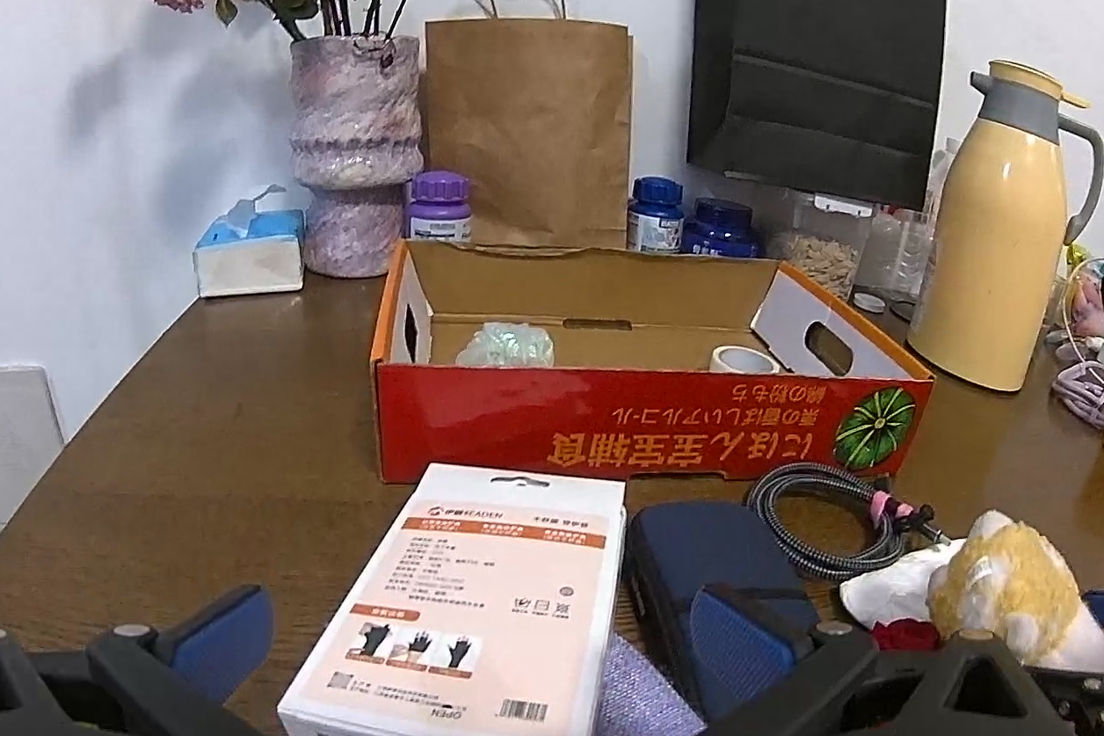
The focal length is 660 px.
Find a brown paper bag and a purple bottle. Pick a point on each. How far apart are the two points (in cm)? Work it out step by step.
Brown paper bag: pixel (524, 101), depth ≈ 58.2 cm
Purple bottle: pixel (436, 213), depth ≈ 58.8 cm
Offset in the image plane ≈ 14.4 cm
Depth offset = 58.8 − 58.2 = 0.6 cm
Total distance = √(offset in the image plane² + depth offset²) = √(14.4² + 0.6²) = 14.4 cm
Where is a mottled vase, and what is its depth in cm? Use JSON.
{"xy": [353, 85], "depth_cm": 52.1}
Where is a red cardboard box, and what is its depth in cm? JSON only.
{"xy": [631, 399], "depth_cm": 31.8}
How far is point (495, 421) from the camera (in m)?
0.322
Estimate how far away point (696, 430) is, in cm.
33.2
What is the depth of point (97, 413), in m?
0.397
